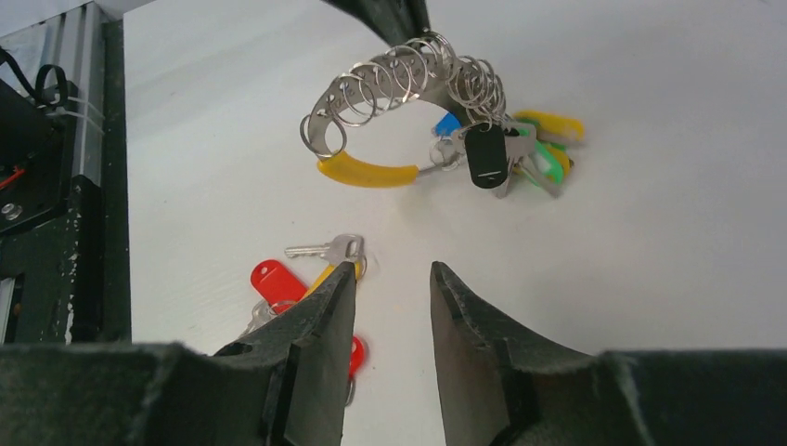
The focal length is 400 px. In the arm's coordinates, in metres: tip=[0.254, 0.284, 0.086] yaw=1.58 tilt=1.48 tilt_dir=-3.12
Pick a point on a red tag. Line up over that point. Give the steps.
Red tag: pixel (277, 283)
Going straight down, the gripper lands at: (426, 338)
Gap right in the image ≈ -0.093 m
Gap up in the image ≈ 0.039 m
Image right, in the arm's axes = (cos(yaw), sin(yaw)) = (cos(1.58), sin(1.58)) = (-0.009, 1.000)
Image up, in the arm's axes = (-sin(yaw), cos(yaw)) = (-1.000, -0.009)
Move = gap right · image right + gap up · image up = -0.093 · (-0.009, 1.000) + 0.039 · (-1.000, -0.009) = (-0.038, -0.093) m
Goal = tip + move = (0.254, 0.284) + (-0.038, -0.093) = (0.216, 0.191) m
Distance to move = √((-0.038)² + (-0.093)²) = 0.100 m
Lined up to begin with (within 0.02 m)? 0.100 ≥ 0.02, so no
